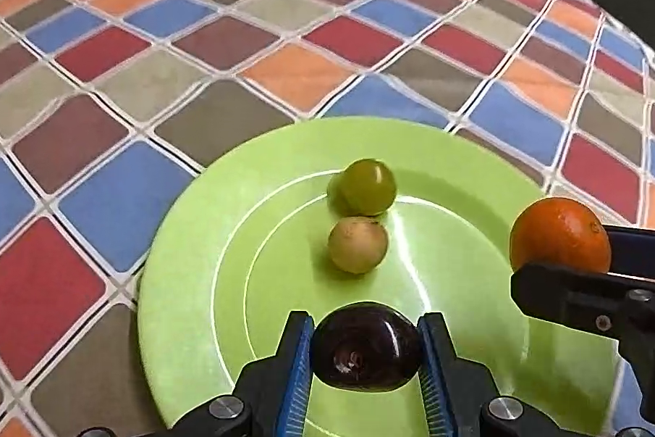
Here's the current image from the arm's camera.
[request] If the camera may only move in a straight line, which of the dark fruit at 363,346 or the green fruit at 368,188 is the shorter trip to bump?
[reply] the dark fruit
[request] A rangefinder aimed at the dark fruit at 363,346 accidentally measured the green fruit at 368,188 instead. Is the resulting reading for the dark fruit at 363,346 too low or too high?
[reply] too high
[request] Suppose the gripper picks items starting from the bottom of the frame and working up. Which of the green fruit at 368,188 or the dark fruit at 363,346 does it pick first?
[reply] the dark fruit
